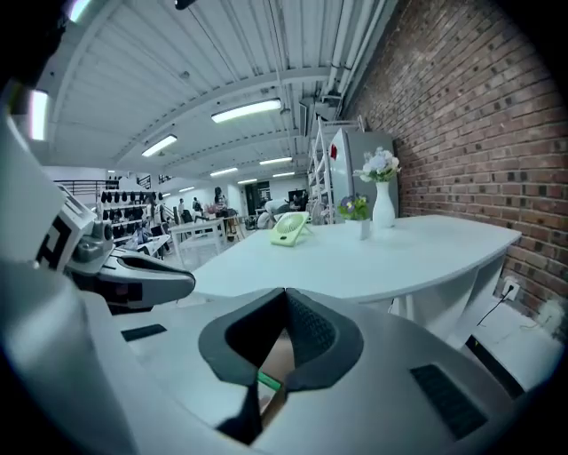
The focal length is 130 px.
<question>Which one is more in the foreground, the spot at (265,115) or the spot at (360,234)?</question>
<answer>The spot at (360,234)</answer>
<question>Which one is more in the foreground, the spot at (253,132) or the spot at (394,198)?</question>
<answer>The spot at (394,198)</answer>
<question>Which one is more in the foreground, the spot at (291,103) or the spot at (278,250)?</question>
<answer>The spot at (278,250)</answer>
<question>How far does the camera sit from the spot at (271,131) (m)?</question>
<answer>Roughly 3.32 m</answer>
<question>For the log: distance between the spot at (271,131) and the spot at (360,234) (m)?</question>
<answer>Roughly 3.91 m</answer>
